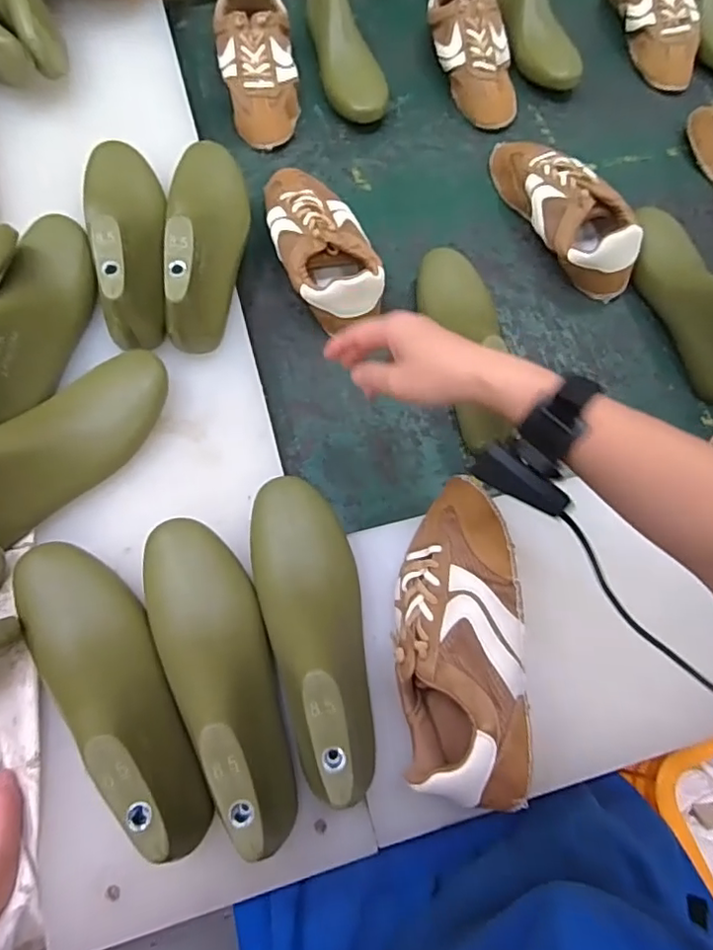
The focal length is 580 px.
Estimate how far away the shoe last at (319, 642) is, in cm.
45.9
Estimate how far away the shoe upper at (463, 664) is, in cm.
45.5
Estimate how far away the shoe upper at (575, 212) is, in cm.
70.4
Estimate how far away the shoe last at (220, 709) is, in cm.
44.4
